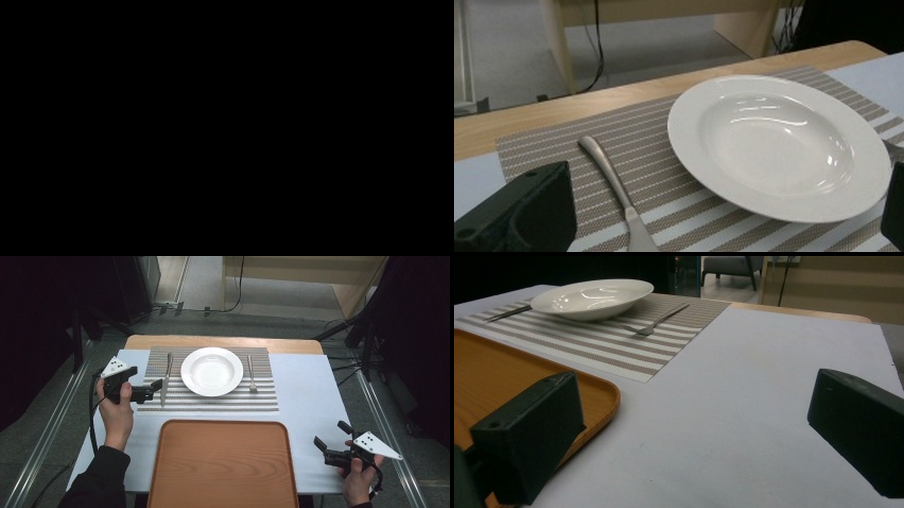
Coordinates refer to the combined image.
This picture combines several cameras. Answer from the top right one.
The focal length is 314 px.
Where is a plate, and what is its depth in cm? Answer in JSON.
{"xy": [777, 141], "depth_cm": 34.1}
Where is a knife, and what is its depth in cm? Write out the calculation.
Pixel: (637, 242)
Edges: (628, 246), (650, 234)
Apparent size = √((650 − 628)² + (246 − 234)²) = 25 px
Actual size ≈ 1.9 cm
Distance = focal length × actual size ÷ apparent size = 314 × 1.9 ÷ 25 = 23.9 cm
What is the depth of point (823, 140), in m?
0.339
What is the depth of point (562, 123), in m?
0.341
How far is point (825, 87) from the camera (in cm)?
45.5
